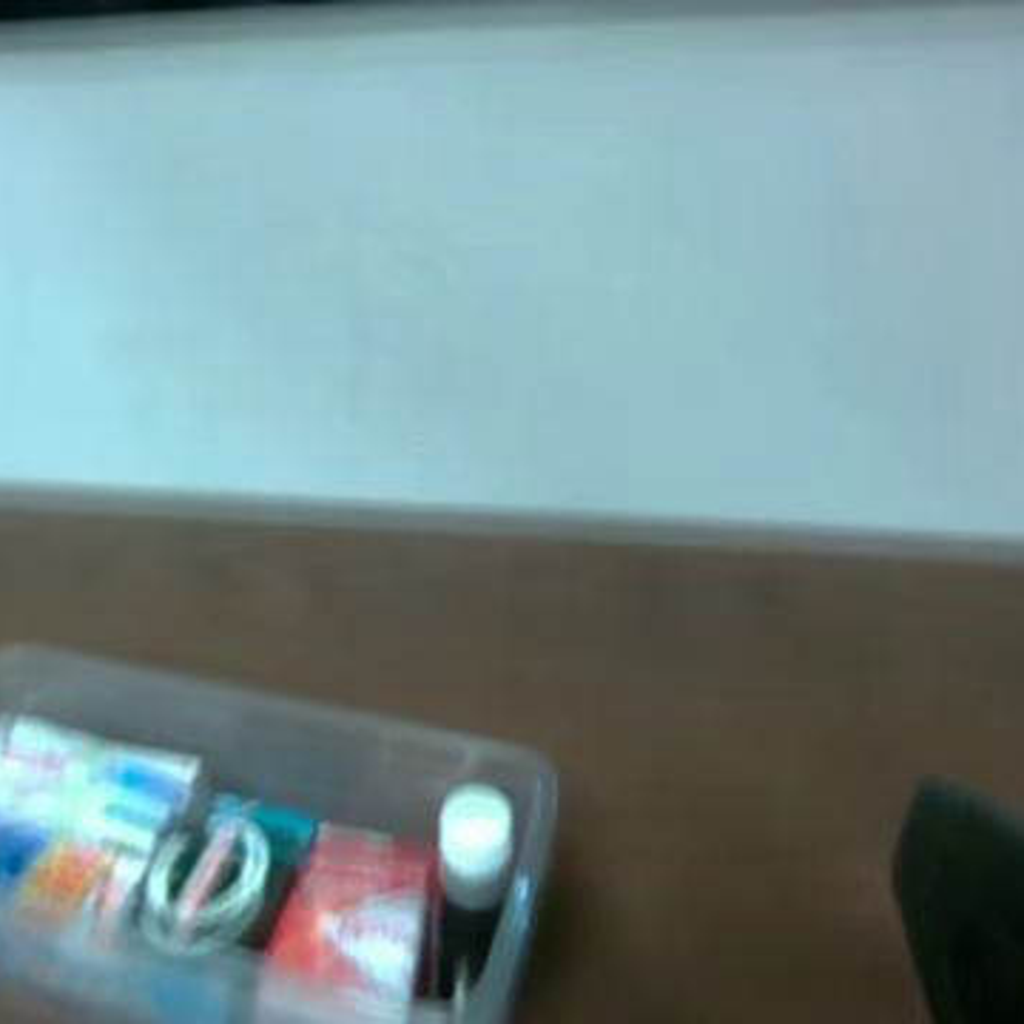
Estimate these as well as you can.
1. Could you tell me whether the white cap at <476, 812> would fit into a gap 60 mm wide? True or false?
true
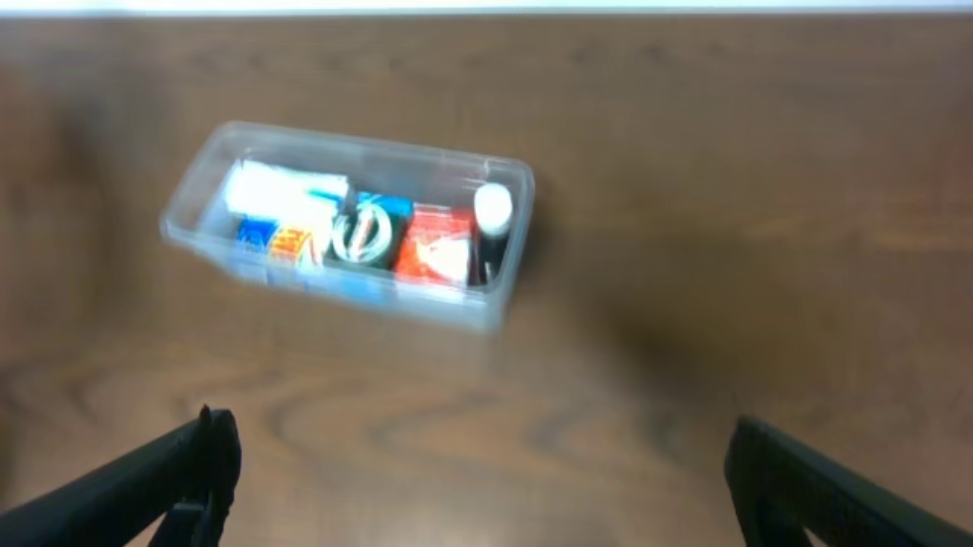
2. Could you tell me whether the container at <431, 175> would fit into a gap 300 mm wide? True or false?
true
